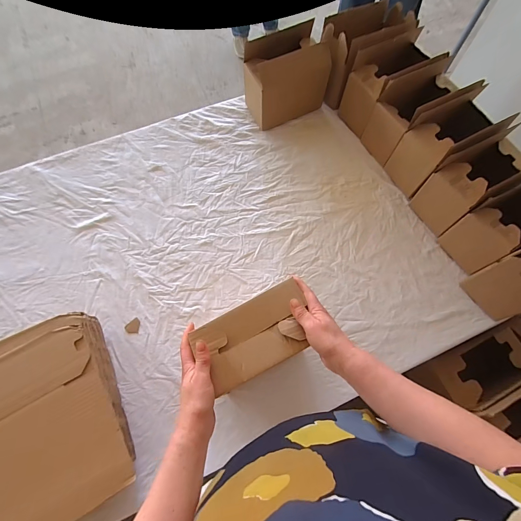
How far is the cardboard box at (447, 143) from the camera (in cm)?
72.3
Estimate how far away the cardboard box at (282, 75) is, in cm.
79.9
